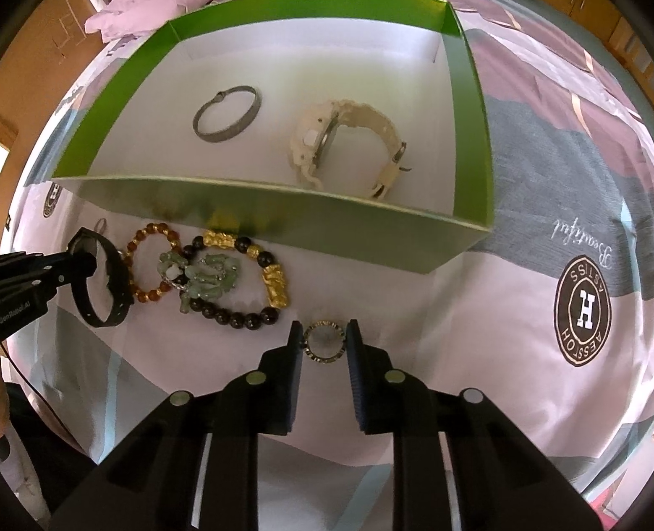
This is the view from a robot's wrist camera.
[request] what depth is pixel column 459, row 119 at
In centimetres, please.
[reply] I'd estimate 10.3 cm.
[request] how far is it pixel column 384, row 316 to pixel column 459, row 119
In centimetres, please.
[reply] Somewhere around 11.1 cm.
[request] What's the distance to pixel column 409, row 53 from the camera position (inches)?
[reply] I'd say 6.5 in.
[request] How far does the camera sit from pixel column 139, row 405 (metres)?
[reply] It's roughly 0.132 m from the lens.
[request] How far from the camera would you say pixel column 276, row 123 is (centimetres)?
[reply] 16.4 cm.
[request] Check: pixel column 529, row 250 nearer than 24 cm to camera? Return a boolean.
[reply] true
